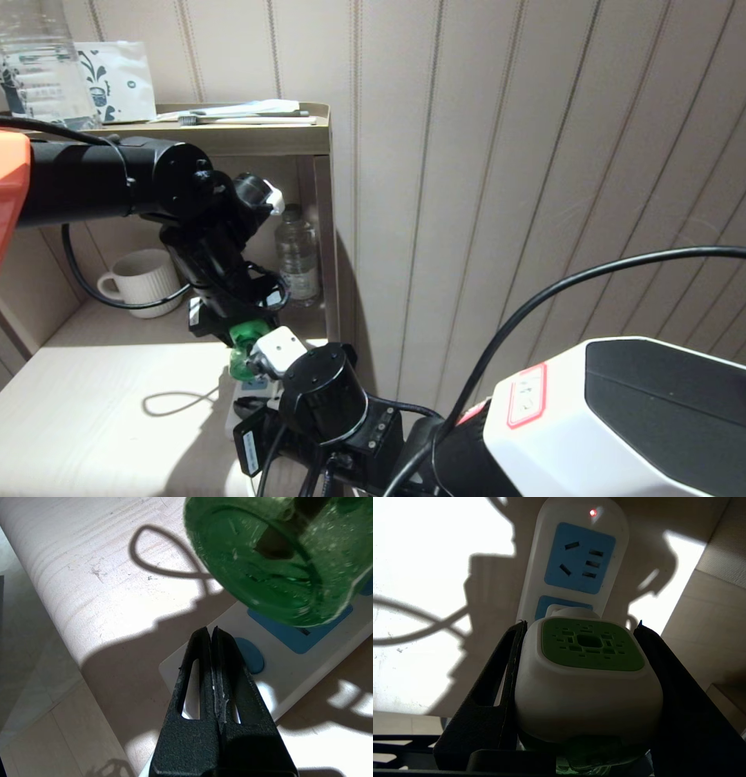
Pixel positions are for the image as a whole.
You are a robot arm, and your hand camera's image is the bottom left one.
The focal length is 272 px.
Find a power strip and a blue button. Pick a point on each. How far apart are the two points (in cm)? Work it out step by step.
Power strip: at (295, 665), depth ≈ 12.7 cm
Blue button: at (251, 654), depth ≈ 13.1 cm
Offset across the image ≈ 2.0 cm
Depth offset = 13.1 - 12.7 = 0.4 cm
Straight-line distance = √(offset across the image² + depth offset²) = √(2.0² + 0.4²) = 2.0 cm
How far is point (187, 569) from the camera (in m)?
0.202
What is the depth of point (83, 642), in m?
0.201
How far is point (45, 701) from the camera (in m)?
0.928
